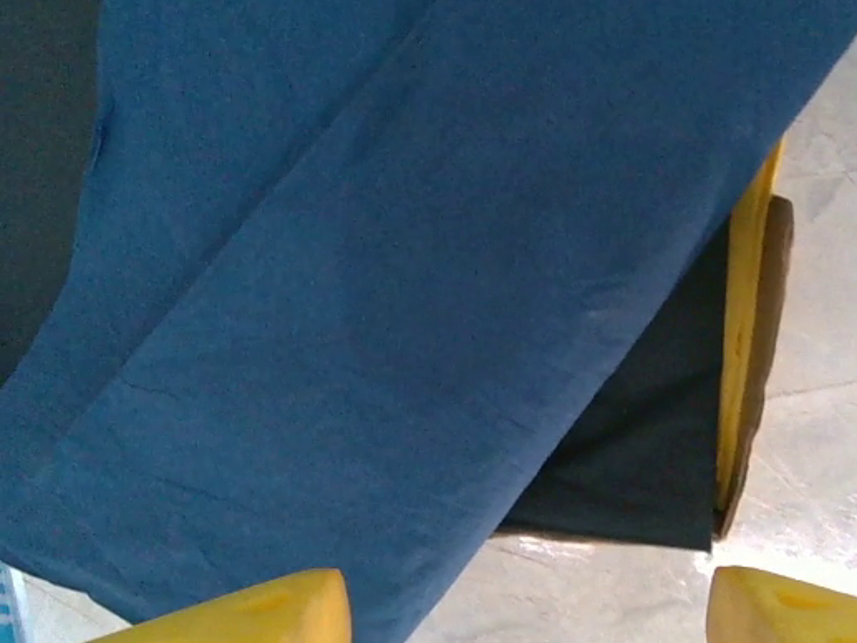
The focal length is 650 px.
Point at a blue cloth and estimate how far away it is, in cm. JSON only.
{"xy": [400, 196], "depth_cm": 12.5}
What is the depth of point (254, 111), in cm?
13.2
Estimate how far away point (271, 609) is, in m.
0.078
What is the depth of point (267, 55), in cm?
12.9
